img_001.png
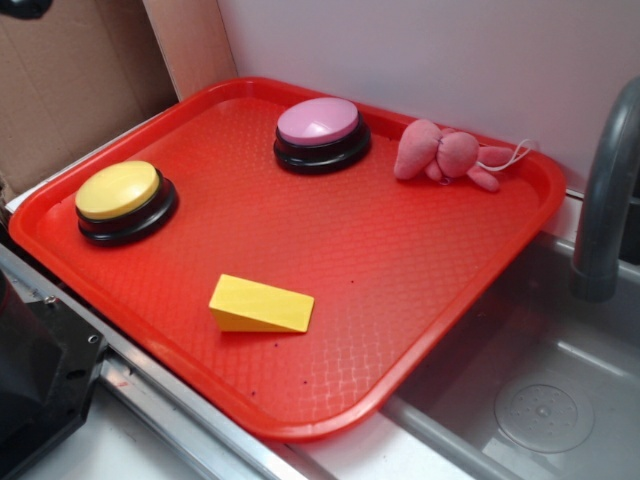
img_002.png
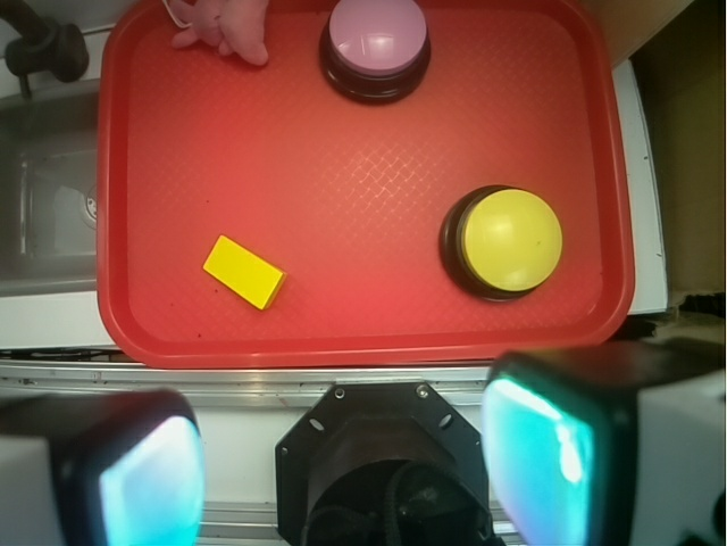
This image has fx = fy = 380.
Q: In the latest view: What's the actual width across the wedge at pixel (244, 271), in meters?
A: approximately 0.036 m
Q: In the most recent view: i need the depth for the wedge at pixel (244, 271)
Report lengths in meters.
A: approximately 0.319 m
